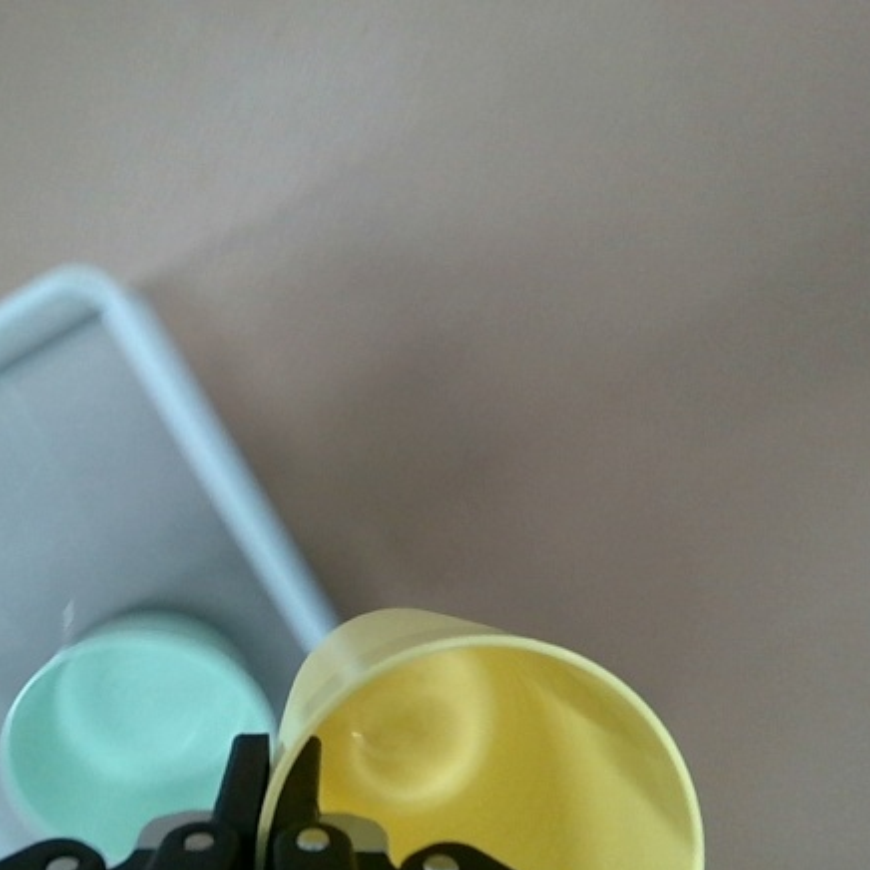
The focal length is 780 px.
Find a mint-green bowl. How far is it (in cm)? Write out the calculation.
Pixel: (126, 729)
Edges: (24, 816), (230, 654)
Size in the image = √((230 − 24)² + (816 − 654)²) = 262 px
Actual size ≈ 12.9 cm
Depth = focal length × actual size / size in the image = 780 × 12.9 / 262 = 38.4 cm
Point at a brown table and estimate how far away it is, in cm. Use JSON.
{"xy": [577, 300], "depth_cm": 35.0}
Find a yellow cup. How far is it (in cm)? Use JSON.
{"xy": [507, 769], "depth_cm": 19.4}
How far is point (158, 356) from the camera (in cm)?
34.1
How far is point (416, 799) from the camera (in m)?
0.21
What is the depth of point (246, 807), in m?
0.13
